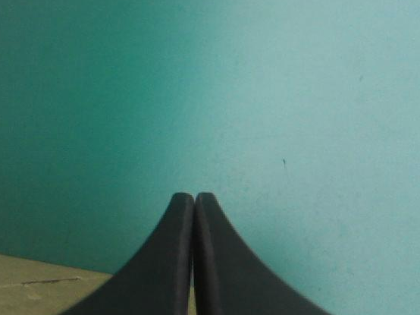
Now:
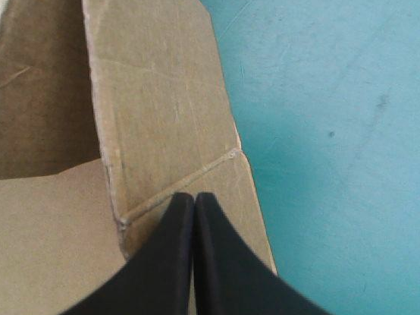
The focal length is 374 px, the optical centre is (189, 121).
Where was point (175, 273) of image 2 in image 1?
on the gripper
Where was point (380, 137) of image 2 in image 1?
out of view
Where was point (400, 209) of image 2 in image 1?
out of view
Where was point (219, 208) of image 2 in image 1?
on the gripper
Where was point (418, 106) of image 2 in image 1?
out of view
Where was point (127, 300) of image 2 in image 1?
on the gripper
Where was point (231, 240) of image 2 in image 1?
on the gripper
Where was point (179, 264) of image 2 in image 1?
on the gripper
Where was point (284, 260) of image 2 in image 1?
out of view
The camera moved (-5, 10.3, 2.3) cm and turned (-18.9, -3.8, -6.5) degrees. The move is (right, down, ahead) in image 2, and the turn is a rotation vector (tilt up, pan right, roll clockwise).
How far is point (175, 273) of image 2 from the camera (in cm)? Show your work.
Same point in image 1: it moves with the camera, so can't triangulate
Depth by eye ≈ 7.5 cm
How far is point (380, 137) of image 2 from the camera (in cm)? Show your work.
Same point in image 1: out of view, so can't triangulate
Depth by eye ≈ 24.7 cm
